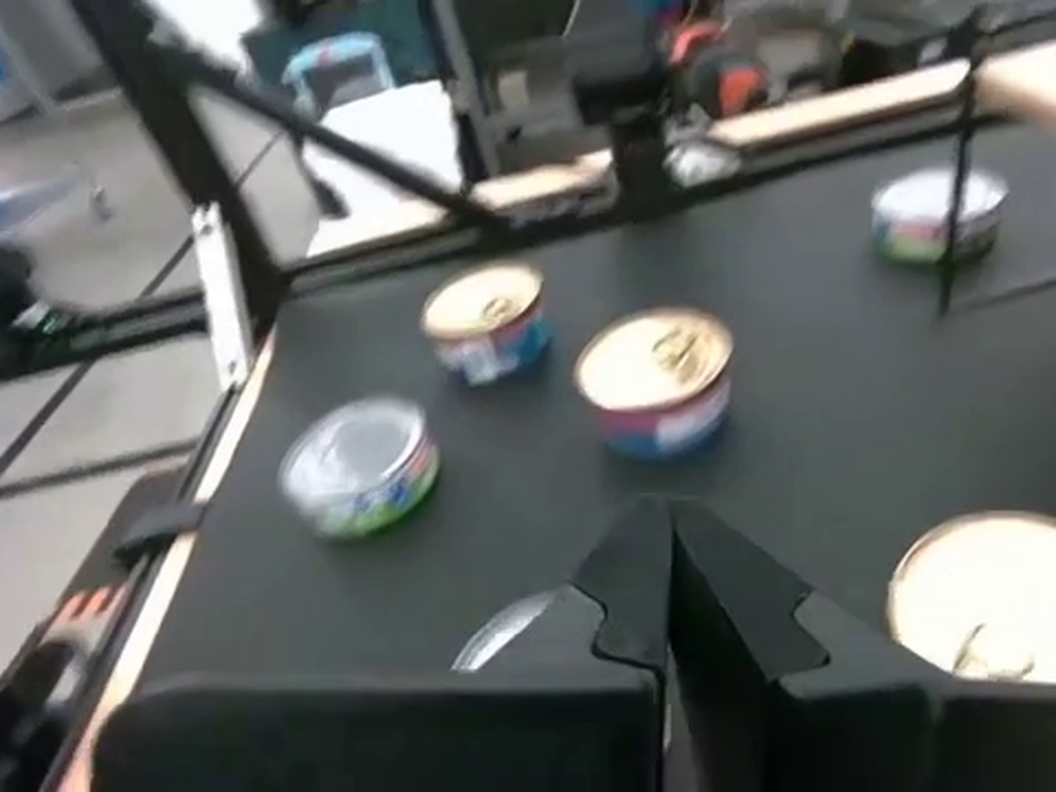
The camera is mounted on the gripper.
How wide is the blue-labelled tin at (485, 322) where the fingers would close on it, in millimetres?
75 millimetres
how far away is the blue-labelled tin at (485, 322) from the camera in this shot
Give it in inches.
18.6 inches
